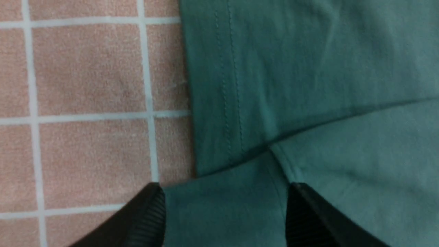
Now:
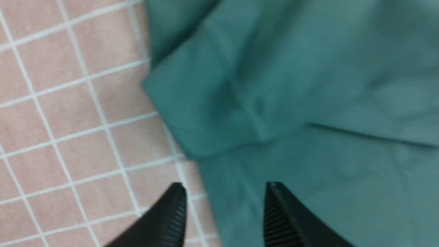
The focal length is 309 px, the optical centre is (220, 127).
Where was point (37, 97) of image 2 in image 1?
out of view
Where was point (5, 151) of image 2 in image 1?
out of view
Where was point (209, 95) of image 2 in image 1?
out of view
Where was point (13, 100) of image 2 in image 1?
out of view
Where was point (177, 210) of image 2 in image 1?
on the gripper
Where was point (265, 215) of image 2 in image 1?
on the gripper
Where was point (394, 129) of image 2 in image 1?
out of view
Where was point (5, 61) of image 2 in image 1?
out of view
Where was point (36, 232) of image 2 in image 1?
out of view
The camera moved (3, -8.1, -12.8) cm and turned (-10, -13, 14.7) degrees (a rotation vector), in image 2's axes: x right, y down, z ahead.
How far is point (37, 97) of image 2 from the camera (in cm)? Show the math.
In image 1: out of view, so can't triangulate
Estimated depth ≈ 25.5 cm
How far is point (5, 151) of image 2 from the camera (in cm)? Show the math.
In image 1: out of view, so can't triangulate
Estimated depth ≈ 27.0 cm
